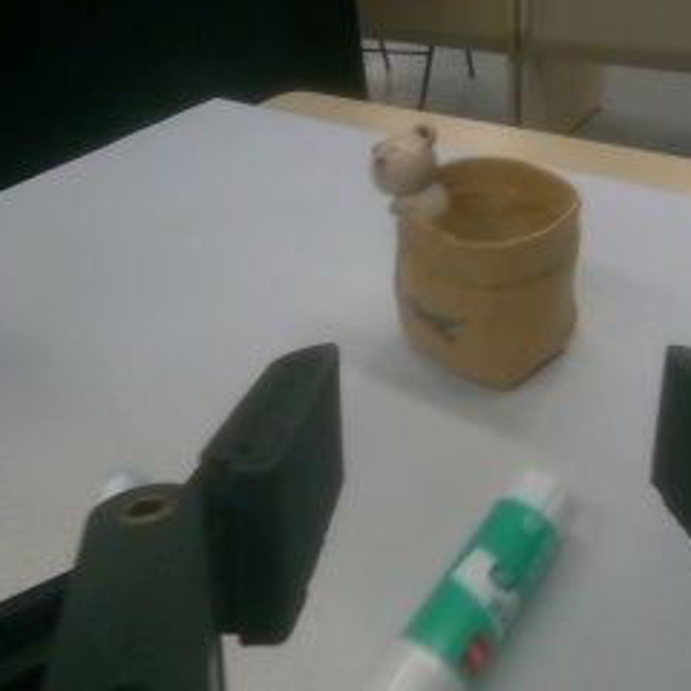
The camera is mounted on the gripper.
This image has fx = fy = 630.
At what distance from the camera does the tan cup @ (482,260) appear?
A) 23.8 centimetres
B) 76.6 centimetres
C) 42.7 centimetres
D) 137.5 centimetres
A) 23.8 centimetres
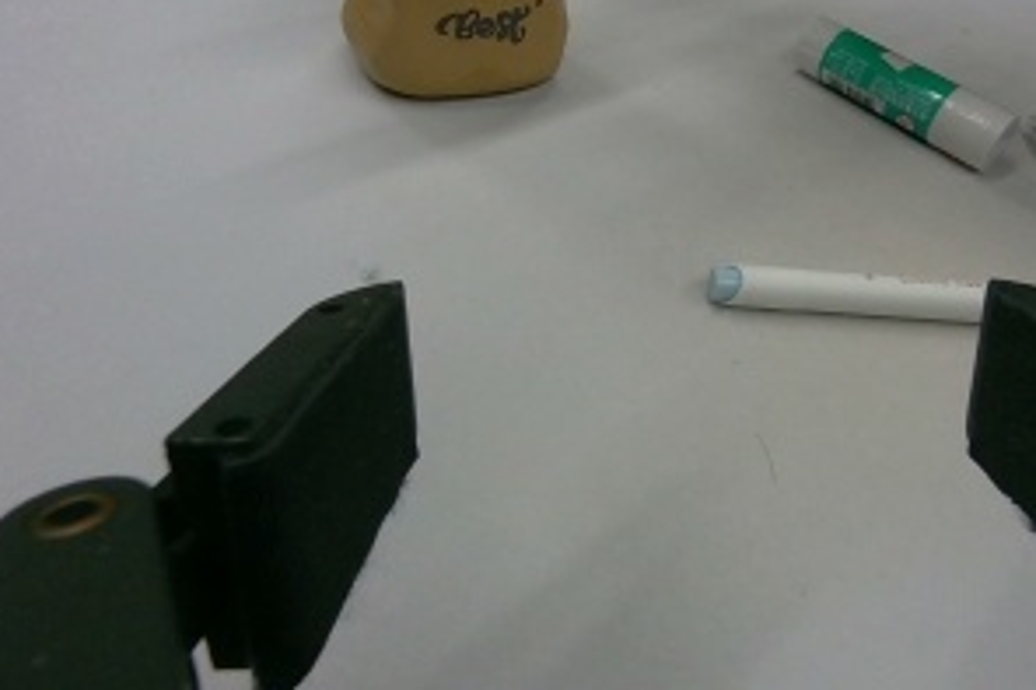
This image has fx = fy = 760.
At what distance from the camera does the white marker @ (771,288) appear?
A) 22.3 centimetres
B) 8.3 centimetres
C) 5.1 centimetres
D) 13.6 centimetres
A) 22.3 centimetres
